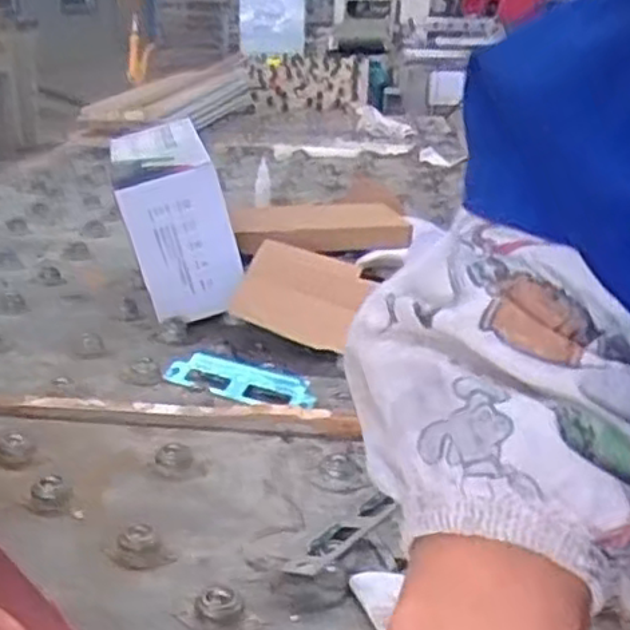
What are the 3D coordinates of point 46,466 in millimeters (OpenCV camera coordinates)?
(-189, 106, 566)

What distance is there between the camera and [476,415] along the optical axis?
0.734ft

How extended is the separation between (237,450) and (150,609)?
0.598ft

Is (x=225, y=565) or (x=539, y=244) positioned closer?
(x=539, y=244)

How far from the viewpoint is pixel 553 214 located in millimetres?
260

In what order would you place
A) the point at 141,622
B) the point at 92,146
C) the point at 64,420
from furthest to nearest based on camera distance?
1. the point at 92,146
2. the point at 64,420
3. the point at 141,622

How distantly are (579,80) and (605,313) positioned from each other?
0.224ft

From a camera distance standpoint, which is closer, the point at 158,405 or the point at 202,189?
the point at 158,405

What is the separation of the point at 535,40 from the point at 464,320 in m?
0.10

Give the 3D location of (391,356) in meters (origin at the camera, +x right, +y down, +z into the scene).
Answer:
(0.023, 0.013, 0.254)

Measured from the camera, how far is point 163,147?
0.87 m

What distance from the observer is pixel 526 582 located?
22.0cm

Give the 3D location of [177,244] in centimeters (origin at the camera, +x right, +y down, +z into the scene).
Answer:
(-13.3, -6.8, 80.2)

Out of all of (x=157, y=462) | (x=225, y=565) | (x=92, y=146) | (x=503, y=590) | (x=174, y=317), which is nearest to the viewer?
(x=503, y=590)

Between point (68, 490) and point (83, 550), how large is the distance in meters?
0.07

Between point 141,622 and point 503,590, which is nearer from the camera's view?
point 503,590

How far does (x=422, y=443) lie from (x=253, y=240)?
64.7 cm

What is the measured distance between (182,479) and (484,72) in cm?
36.3

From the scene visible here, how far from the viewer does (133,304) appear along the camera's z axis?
0.89 meters

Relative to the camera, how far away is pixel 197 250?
807 mm

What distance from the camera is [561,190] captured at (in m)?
0.26

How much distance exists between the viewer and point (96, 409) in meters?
0.64

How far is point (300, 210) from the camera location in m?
0.94
